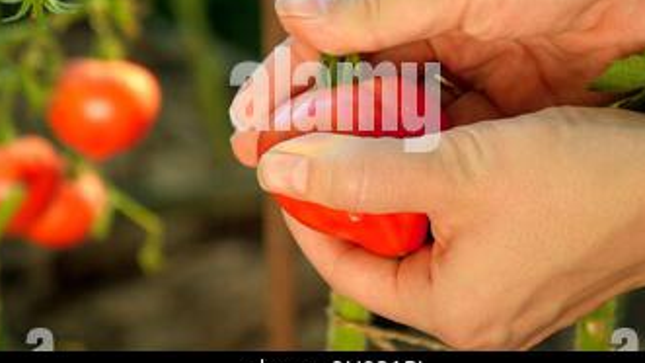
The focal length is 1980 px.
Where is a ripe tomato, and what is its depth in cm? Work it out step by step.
Location: (380, 125)
Edge pixels: (355, 84), (369, 250)
Size in pixels = √((369 − 355)² + (250 − 84)²) = 167 px
Actual size ≈ 6.2 cm
Distance = focal length × actual size / size in pixels = 1980 × 6.2 / 167 = 73.5 cm
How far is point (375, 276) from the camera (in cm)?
75.6
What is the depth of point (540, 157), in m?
0.726
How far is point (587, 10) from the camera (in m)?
0.760
